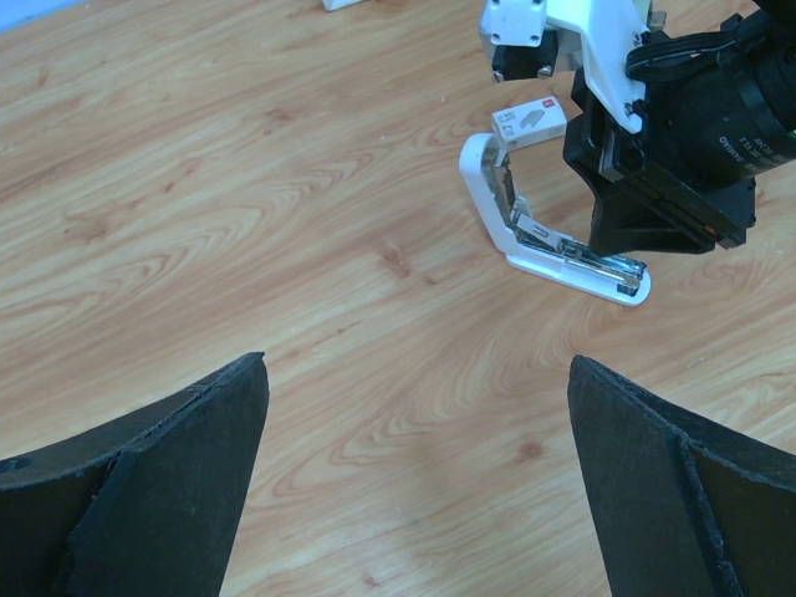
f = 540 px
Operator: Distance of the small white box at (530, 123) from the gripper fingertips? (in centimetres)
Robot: 34 cm
